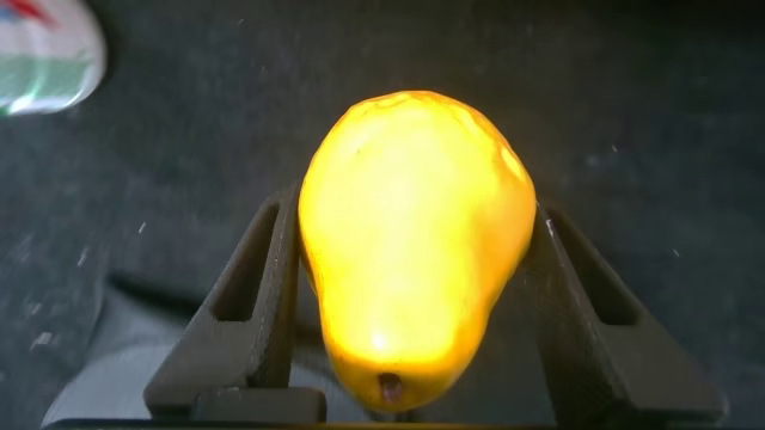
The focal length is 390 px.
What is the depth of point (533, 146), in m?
0.159
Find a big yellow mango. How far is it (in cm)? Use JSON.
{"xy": [418, 204], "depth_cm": 8.8}
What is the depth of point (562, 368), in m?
0.094
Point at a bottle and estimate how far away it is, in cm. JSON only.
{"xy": [51, 37], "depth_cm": 12.9}
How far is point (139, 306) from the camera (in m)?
0.188
